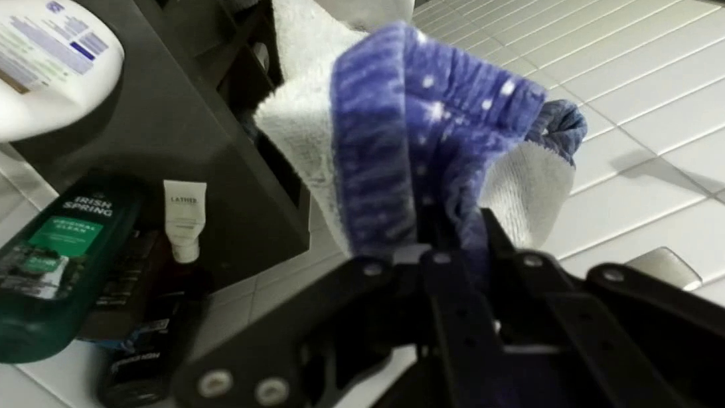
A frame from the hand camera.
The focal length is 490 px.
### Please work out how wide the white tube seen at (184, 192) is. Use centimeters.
The true width of the white tube seen at (184, 192) is 4.4 cm.

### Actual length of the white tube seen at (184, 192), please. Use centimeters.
The true length of the white tube seen at (184, 192), not its pixel size, is 9.7 cm.

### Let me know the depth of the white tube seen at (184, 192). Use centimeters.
From where the picture was taken, the white tube seen at (184, 192) is about 55.2 cm away.

